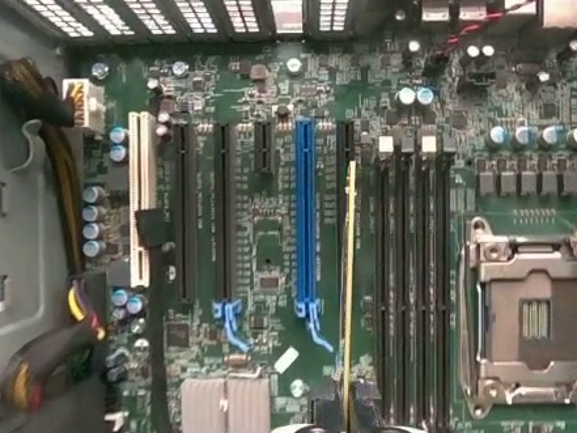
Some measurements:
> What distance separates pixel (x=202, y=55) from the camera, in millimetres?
268 mm
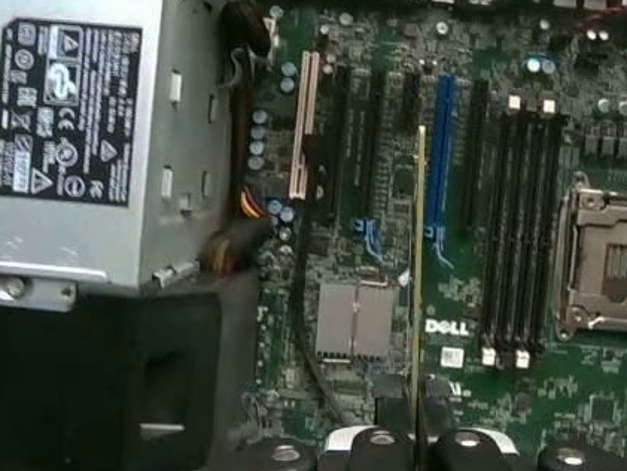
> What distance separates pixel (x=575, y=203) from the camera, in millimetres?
343 mm
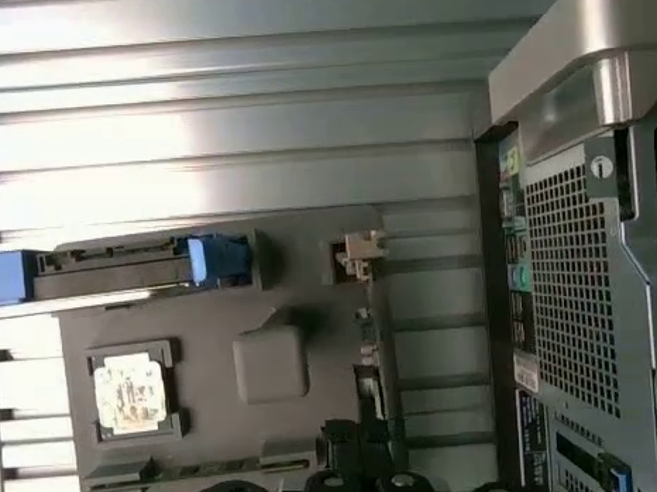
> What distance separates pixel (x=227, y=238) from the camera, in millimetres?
249 mm
